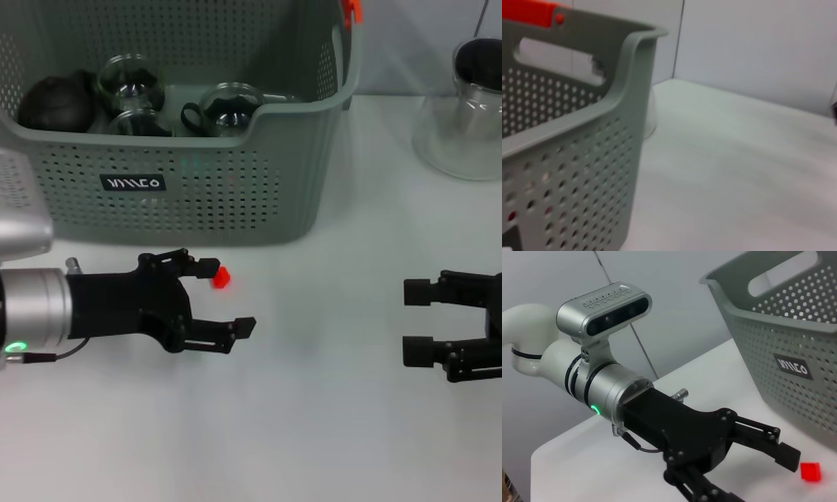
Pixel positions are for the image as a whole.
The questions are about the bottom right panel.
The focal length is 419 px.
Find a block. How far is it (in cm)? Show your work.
Position in the image: (809, 471)
Edge pixels: (810, 462), (810, 482)
Apparent span = 482 − 462 = 20 px
Real span ≈ 1.9 cm
Depth = focal length × real span ÷ apparent span = 419 × 1.9 ÷ 20 = 39.8 cm
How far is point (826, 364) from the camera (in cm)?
35.7
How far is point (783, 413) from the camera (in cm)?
50.7
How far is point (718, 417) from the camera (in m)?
0.41
